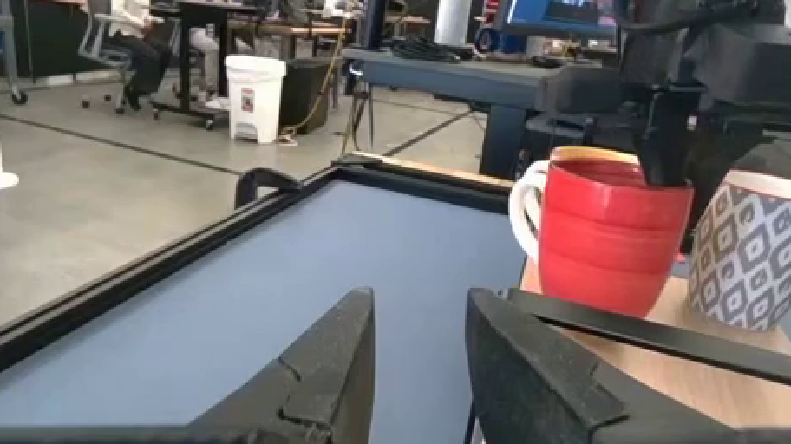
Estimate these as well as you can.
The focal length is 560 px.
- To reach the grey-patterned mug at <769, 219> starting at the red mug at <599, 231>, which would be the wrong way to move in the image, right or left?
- Left.
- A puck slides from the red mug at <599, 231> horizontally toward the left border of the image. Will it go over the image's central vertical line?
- Yes.
